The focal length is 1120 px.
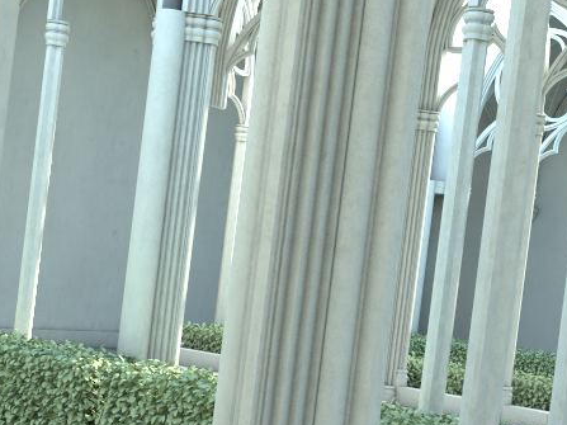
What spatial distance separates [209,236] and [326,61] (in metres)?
20.4

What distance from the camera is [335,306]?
3878mm

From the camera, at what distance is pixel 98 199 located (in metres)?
21.3

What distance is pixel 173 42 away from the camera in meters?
10.3

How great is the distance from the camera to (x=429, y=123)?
14.2 m

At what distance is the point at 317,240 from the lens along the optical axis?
387 centimetres

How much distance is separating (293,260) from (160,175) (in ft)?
21.4

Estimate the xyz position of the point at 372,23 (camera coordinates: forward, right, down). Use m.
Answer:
(3.93, 0.31, -0.65)

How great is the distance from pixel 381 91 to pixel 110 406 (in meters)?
5.85

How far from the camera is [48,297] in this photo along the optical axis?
20395 mm

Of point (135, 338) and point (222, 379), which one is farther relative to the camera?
point (135, 338)

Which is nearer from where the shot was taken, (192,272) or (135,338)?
(135,338)

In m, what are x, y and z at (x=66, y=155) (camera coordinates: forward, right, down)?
(20.56, -3.92, -1.02)

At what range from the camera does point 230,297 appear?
13.7 ft

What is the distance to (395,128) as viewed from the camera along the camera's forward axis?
3.94m

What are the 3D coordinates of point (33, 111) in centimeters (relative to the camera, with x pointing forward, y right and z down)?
(1984, -435, -175)

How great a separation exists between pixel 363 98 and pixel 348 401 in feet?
3.46

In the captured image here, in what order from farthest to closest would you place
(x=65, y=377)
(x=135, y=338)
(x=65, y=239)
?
(x=65, y=239)
(x=135, y=338)
(x=65, y=377)

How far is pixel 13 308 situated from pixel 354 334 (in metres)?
16.6

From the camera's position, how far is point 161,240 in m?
10.3

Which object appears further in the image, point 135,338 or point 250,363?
point 135,338

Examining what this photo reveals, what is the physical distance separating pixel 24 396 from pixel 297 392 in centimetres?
635

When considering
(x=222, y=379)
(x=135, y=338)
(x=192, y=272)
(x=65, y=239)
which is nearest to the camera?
(x=222, y=379)
